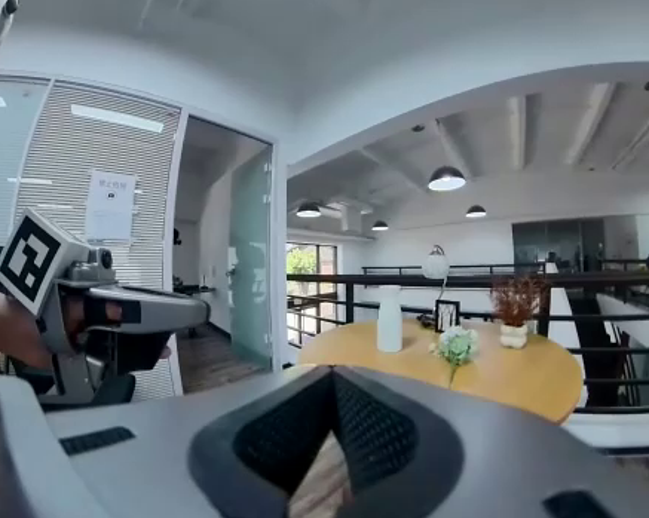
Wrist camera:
Q1. Depth check: is the point at <242, 168> in front of the vase at <389, 321> from the camera's point of view?
A1. Nope

Q2. Where along the depth axis is the point at <354, 82>, counting from the camera?
A2. 5.6 feet

Q3. How far are the vase at <389, 321> and the point at <162, 345> from each other?
A3. 2.2 feet

Q4. Please report the distance between the lens and the point at <400, 64>.
A4. 4.5 feet

Q5. Which lies at the greater depth: the point at <161, 218> or the point at <263, 171>?
A5. The point at <263, 171>

Q6. The point at <468, 92> vs the point at <162, 345>: is the first one nearer the camera?
A6. Nope

Q7. Could you work out the distance between the point at <400, 64> and the point at <468, 92>?
A7. 2.2 feet

